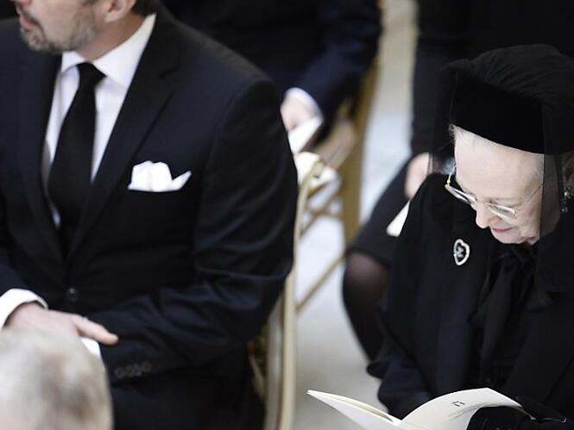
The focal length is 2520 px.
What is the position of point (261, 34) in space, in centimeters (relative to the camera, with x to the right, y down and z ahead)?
(-7, -52, 724)

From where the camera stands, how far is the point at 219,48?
503cm

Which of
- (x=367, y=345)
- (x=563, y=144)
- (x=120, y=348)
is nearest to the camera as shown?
(x=563, y=144)

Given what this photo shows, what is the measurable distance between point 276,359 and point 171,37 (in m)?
0.70

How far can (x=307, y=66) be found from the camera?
726 cm

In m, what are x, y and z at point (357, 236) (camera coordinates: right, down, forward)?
(0.18, 0.06, 6.47)

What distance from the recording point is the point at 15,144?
498 centimetres

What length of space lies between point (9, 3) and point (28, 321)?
2.37 m

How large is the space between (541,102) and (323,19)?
11.1ft

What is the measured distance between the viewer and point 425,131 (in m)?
6.41

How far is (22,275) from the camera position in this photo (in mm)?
5149

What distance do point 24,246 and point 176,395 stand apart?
48cm

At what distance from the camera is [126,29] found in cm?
490

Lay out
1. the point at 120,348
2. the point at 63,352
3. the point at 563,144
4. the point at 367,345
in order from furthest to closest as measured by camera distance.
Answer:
the point at 367,345 > the point at 120,348 > the point at 563,144 > the point at 63,352

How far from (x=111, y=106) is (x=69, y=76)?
0.14 m

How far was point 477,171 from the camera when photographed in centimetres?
402

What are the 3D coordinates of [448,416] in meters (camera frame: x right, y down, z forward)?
(0.26, 0.32, 3.98)

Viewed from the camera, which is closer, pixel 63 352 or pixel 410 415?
pixel 63 352

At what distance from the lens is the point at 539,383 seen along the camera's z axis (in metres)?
4.20

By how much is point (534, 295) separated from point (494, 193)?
28 centimetres

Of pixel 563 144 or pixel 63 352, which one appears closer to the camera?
pixel 63 352

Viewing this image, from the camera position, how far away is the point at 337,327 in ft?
26.5

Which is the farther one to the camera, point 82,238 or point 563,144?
point 82,238
